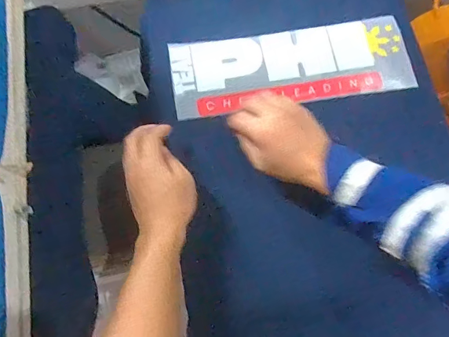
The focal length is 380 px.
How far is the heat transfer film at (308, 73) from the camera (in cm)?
55.9
